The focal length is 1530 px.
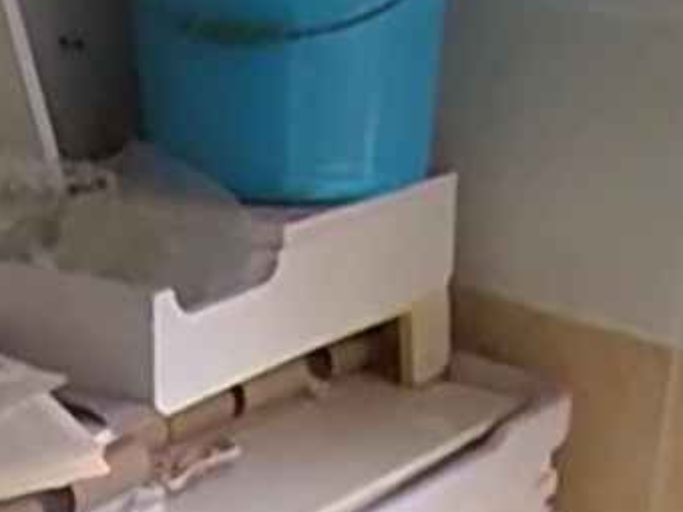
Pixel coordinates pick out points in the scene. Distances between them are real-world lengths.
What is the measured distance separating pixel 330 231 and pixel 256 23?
19.0 centimetres

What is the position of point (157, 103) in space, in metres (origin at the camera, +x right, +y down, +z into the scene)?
(-0.168, -0.140, 1.394)

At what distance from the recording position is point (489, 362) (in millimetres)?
1541

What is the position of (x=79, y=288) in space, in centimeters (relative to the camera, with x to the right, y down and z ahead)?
(-20.2, 2.5, 116.9)

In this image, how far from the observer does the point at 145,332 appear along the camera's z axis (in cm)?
112.7

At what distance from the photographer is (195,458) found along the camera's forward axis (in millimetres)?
1292

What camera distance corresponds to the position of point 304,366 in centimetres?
148.1

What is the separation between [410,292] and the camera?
1363 mm

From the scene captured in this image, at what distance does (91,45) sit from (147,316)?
383mm

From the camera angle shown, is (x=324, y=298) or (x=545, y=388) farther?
(x=545, y=388)

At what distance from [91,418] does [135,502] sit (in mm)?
134

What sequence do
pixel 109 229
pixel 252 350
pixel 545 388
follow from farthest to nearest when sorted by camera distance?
pixel 545 388 > pixel 109 229 > pixel 252 350

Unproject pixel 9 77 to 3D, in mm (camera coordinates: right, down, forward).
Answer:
(-299, -161, 1354)

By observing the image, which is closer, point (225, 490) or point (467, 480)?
point (225, 490)

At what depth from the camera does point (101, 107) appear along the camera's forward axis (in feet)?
4.604

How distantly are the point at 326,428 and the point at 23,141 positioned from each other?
381 mm

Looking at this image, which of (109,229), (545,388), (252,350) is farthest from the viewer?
(545,388)

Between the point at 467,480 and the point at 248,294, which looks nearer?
the point at 248,294

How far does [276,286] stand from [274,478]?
159 mm

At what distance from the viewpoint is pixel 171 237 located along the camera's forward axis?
4.180ft

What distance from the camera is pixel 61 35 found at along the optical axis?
4.653 feet

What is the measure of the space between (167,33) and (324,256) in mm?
262

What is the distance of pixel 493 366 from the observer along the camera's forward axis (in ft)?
5.055
